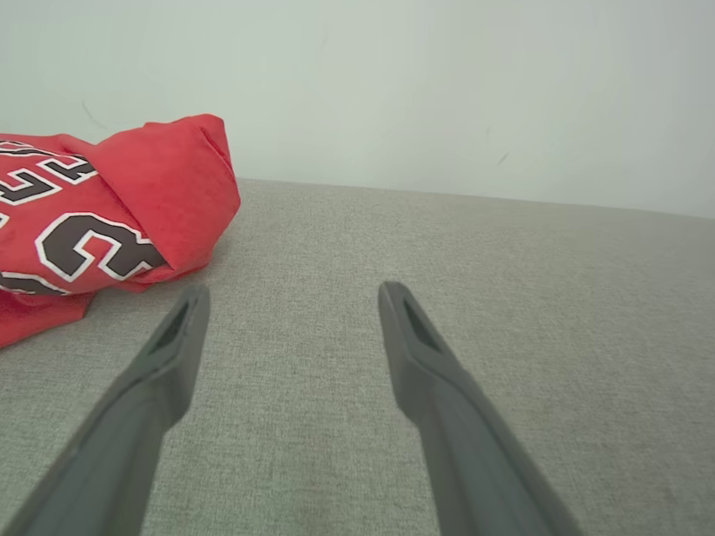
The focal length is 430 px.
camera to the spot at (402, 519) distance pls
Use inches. 6.8 in.
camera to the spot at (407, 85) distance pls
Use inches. 22.6 in.
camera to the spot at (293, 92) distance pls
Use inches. 22.1 in.
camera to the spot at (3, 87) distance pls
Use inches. 19.8 in.
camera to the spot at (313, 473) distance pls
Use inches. 7.1 in.
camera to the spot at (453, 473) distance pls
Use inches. 2.7 in.
